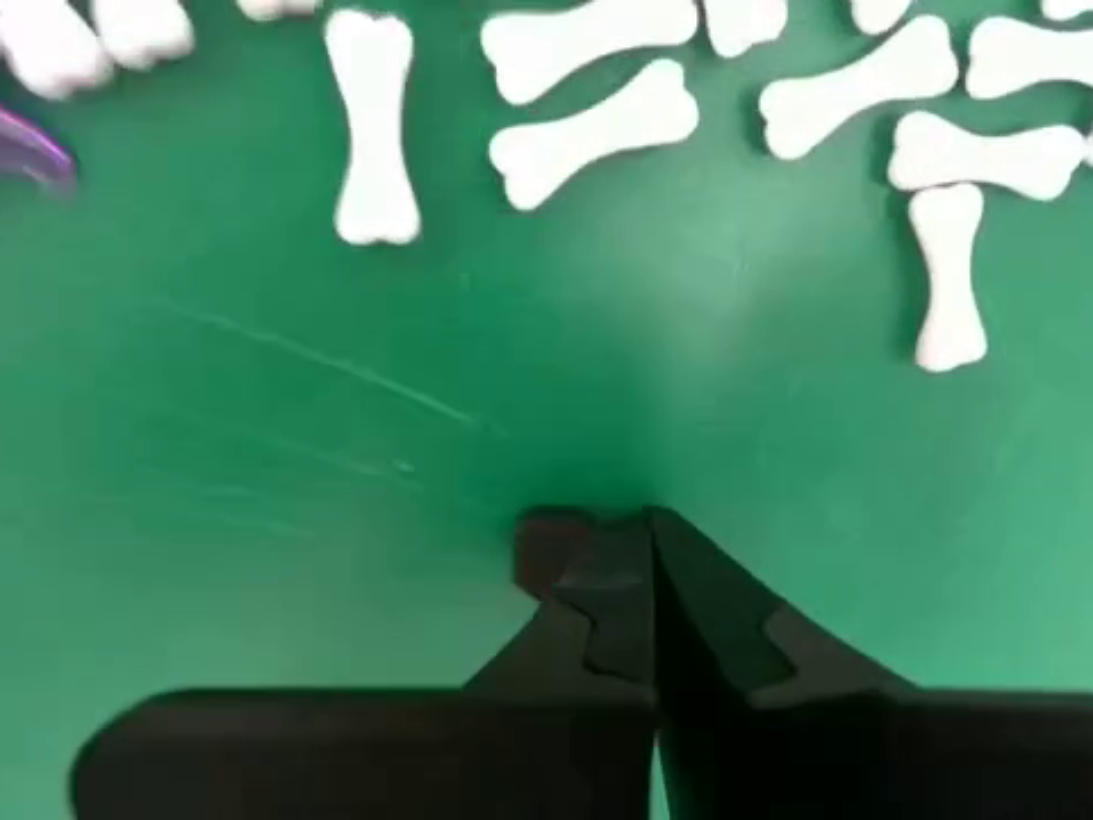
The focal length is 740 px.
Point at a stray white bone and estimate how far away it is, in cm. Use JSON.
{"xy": [647, 115], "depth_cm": 8.9}
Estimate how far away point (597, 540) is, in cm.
9.2
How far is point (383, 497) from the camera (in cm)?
10.3
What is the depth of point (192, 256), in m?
0.09
